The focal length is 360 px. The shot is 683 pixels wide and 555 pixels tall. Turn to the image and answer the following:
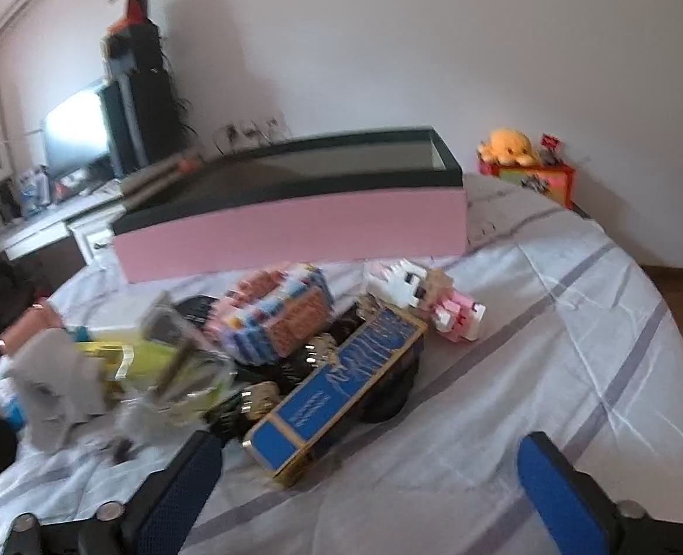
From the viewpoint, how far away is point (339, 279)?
220 millimetres

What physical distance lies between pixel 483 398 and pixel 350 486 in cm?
5.9

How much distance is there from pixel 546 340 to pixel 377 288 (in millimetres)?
81

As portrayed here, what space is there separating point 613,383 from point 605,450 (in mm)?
36

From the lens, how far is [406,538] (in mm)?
81

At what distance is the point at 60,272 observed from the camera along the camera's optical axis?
1870 mm

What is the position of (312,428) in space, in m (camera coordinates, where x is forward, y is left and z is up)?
(0.107, 0.010, -0.048)

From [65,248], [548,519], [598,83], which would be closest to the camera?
[548,519]

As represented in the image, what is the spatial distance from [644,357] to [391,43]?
1306 millimetres

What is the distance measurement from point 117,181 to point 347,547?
122.4 centimetres

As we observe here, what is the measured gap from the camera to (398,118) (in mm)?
1221

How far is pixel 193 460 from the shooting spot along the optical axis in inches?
3.30

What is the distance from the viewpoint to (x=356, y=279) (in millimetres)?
217

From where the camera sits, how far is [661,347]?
122 mm

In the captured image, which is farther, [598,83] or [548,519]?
[598,83]

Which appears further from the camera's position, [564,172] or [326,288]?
[564,172]

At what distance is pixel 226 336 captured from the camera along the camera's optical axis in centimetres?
13.5

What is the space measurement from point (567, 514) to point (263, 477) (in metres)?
0.10

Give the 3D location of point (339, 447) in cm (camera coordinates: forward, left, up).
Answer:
(11.4, 0.1, -5.8)

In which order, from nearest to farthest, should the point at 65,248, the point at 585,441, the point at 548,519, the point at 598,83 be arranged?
the point at 548,519
the point at 585,441
the point at 598,83
the point at 65,248

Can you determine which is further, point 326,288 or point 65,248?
point 65,248

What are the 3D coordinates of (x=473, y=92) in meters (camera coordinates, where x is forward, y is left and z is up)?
(1.128, -0.456, 0.691)

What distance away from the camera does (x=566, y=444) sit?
9.6 centimetres
